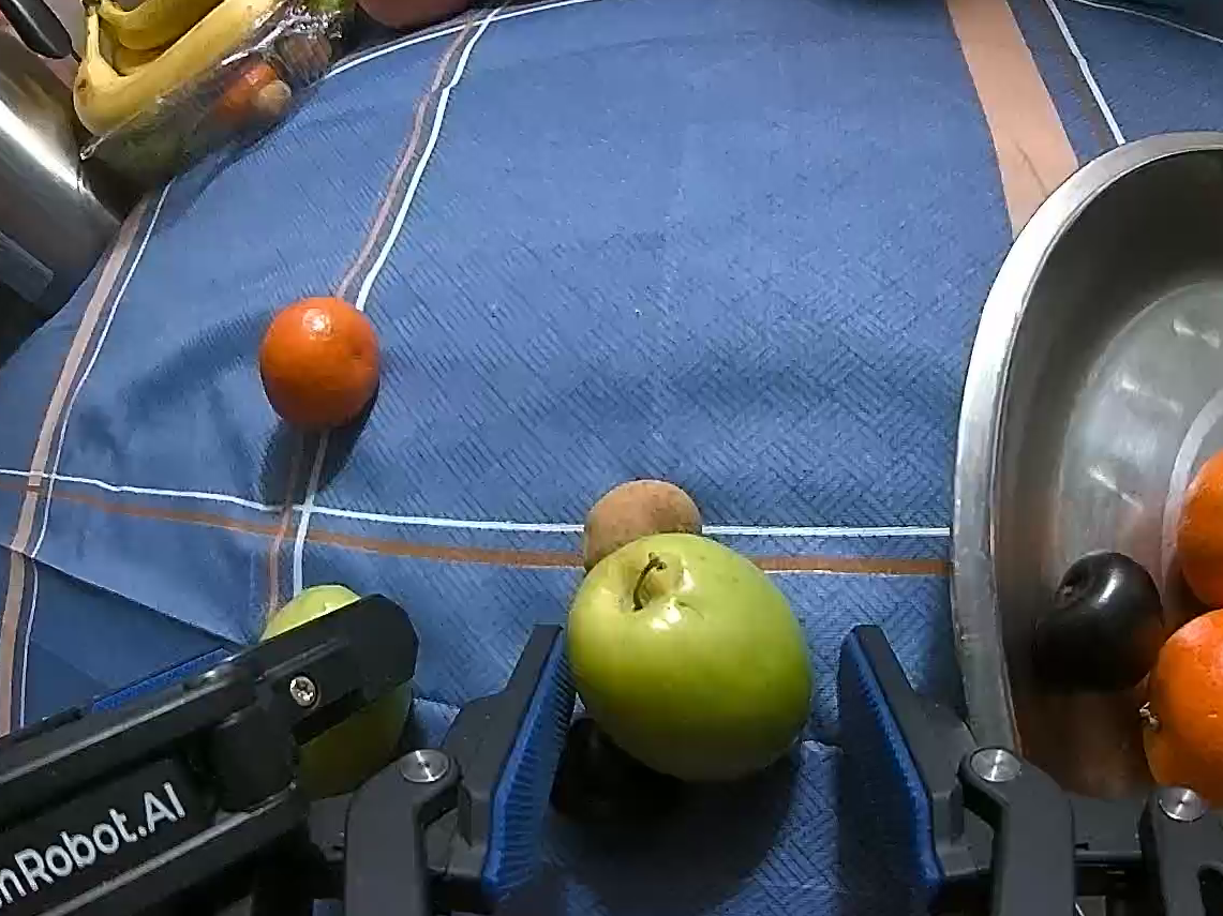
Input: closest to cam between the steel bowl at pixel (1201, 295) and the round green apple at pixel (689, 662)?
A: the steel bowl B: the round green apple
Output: B
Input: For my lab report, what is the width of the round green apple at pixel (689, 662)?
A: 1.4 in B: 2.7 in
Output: A
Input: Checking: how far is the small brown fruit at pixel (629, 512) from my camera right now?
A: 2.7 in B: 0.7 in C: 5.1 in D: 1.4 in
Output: C
